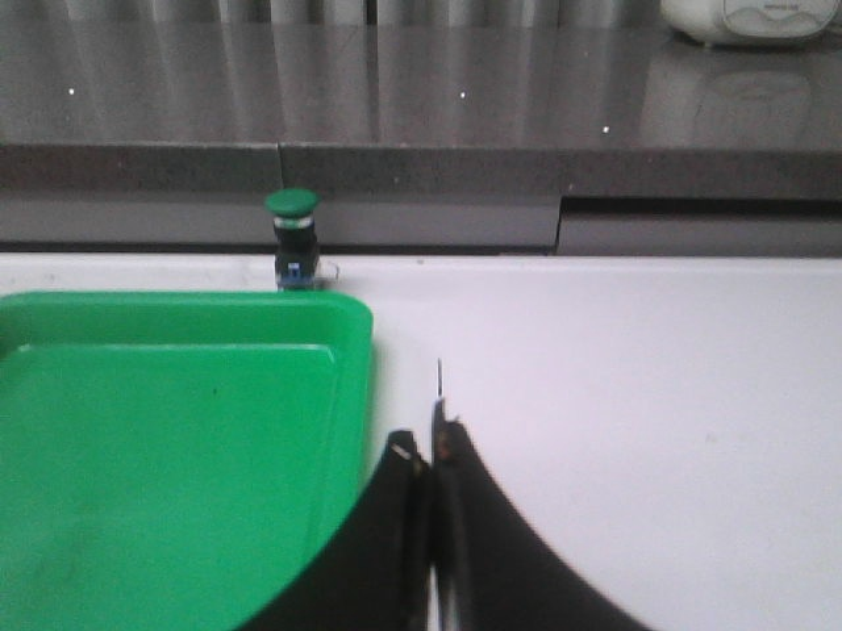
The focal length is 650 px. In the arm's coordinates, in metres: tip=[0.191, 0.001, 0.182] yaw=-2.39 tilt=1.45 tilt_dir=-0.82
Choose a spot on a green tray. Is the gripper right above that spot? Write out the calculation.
Green tray: at (182, 430)
Spot straight below the gripper: below the picture
Error right in the picture ≈ -0.139 m
Error up in the picture ≈ 0.198 m
Picture right, in the arm's axes = (cos(yaw), sin(yaw)) = (cos(-2.39), sin(-2.39)) = (-0.731, -0.683)
Picture up, in the arm's axes = (-sin(yaw), cos(yaw)) = (0.683, -0.731)
Move = error right * picture right + error up * picture up = -0.139 * (-0.731, -0.683) + 0.198 * (0.683, -0.731) = (0.237, -0.050) m
Goal = tip + move = (0.191, 0.001) + (0.237, -0.050) = (0.428, -0.049) m
Distance to move = sqrt(0.237^2 + (-0.050)^2) = 0.242 m
Lined up (within 0.02 m)? 0.242 >= 0.02, so no
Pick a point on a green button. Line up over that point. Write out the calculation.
Green button: at (291, 203)
Spot straight below the gripper: below the picture
Error right in the picture ≈ -0.095 m
Error up in the picture ≈ 0.348 m
Picture right, in the arm's axes = (cos(yaw), sin(yaw)) = (cos(-2.39), sin(-2.39)) = (-0.731, -0.683)
Picture up, in the arm's axes = (-sin(yaw), cos(yaw)) = (0.683, -0.731)
Move = error right * picture right + error up * picture up = -0.095 * (-0.731, -0.683) + 0.348 * (0.683, -0.731) = (0.307, -0.190) m
Goal = tip + move = (0.191, 0.001) + (0.307, -0.190) = (0.498, -0.189) m
Distance to move = sqrt(0.307^2 + (-0.190)^2) = 0.361 m
Lined up before the move (within 0.02 m)? 0.361 >= 0.02, so no
